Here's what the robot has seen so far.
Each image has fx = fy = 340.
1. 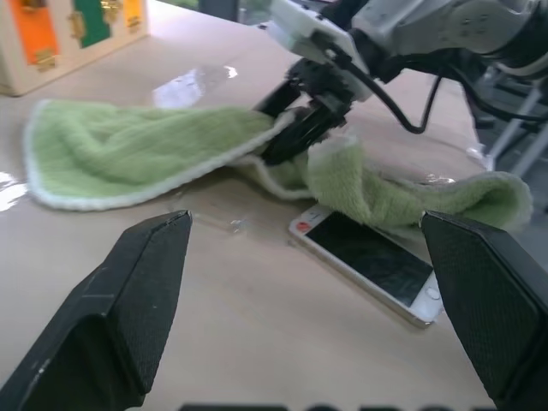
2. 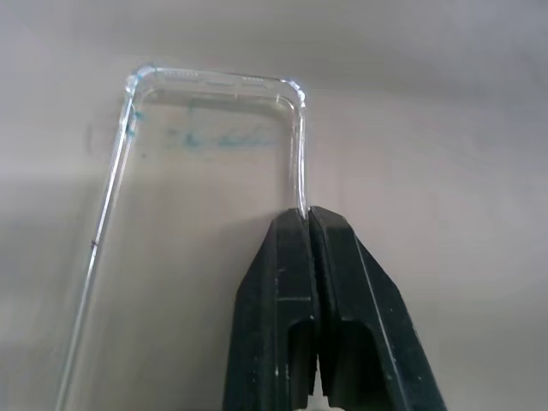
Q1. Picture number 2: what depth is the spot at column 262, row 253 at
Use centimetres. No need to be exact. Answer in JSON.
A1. {"answer_cm": 7}

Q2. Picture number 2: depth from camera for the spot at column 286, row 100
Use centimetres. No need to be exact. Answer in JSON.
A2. {"answer_cm": 12}

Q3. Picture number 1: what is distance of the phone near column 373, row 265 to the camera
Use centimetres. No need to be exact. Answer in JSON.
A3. {"answer_cm": 24}

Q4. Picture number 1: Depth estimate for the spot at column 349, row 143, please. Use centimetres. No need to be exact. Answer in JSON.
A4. {"answer_cm": 25}

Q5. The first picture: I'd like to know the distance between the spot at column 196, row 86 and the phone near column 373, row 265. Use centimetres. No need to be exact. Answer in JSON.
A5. {"answer_cm": 32}

